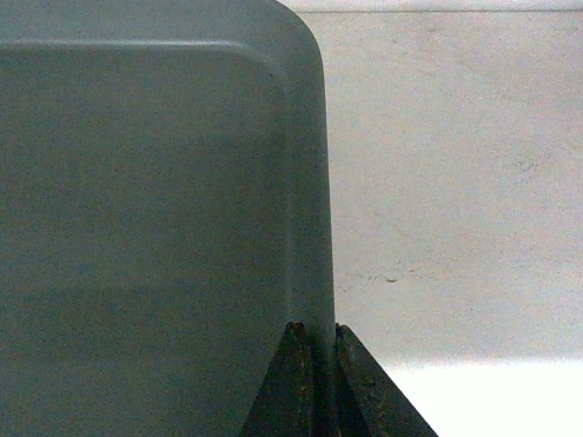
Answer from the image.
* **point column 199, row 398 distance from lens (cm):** 9.8
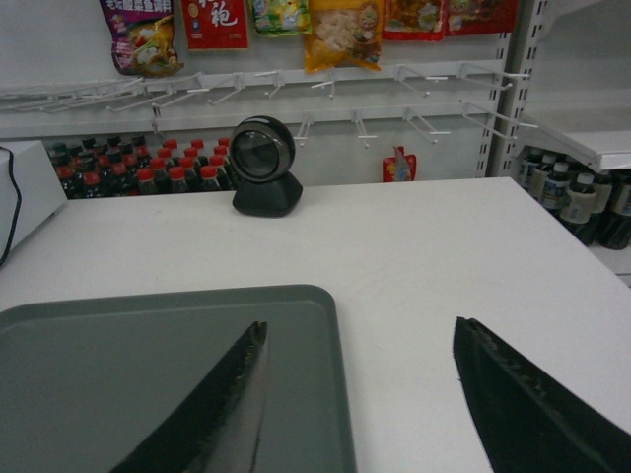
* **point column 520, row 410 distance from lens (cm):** 7.3
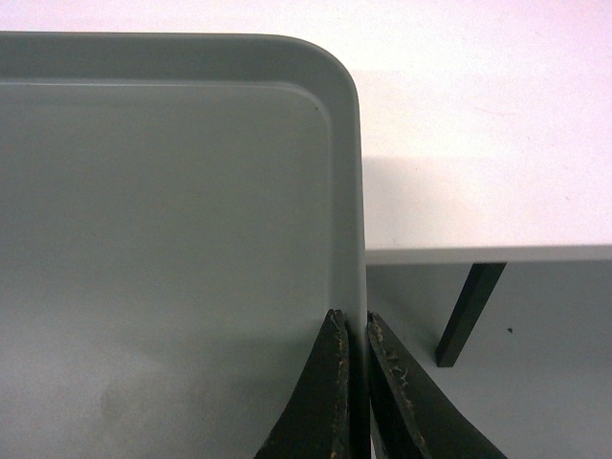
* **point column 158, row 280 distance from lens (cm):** 11.6
